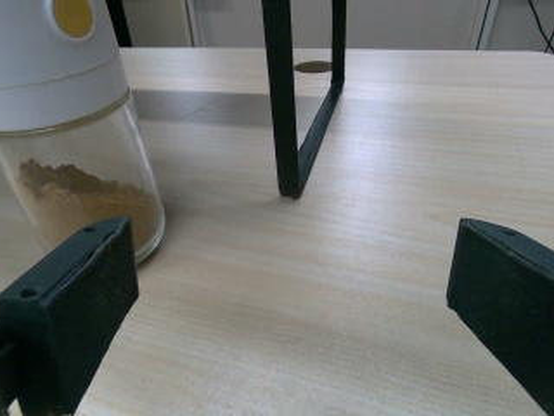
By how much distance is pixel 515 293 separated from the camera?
0.256 ft

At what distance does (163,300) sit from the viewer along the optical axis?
0.212 m

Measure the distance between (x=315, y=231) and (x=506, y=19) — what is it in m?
1.280

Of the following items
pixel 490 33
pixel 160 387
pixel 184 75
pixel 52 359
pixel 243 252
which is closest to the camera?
pixel 52 359

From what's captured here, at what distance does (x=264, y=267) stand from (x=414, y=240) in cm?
10.0

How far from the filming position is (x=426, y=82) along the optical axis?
49.1 centimetres

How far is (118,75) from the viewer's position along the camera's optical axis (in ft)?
0.607

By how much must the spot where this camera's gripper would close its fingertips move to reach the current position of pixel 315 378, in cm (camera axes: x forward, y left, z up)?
(6.1, -1.5, -7.2)

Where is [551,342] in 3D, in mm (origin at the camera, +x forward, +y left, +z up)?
(71, -50, -24)

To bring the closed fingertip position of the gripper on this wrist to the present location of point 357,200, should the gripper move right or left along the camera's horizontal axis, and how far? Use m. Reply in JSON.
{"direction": "right", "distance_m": 0.058}

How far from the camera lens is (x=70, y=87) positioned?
0.163m

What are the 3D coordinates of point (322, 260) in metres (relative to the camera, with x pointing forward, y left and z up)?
(0.236, -0.028, -0.033)

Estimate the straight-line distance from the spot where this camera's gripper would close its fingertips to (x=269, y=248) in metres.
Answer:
0.135

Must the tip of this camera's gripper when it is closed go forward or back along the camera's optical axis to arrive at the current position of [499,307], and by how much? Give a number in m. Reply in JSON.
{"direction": "back", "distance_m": 0.030}

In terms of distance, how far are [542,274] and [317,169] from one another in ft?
0.853

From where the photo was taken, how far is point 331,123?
40.3cm

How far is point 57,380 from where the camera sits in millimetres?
59

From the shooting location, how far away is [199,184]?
0.312m

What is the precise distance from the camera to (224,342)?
0.624 ft

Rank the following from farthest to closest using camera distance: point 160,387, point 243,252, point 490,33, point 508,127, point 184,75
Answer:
point 490,33, point 184,75, point 508,127, point 243,252, point 160,387

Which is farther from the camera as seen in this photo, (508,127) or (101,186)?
(508,127)

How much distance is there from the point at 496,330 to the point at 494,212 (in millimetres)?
217

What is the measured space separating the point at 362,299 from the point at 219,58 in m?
0.536

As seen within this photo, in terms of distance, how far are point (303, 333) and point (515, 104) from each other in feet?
1.241

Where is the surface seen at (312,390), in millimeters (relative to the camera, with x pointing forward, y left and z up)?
(170, -16, -82)

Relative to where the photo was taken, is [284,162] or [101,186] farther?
[284,162]

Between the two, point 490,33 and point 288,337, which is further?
point 490,33
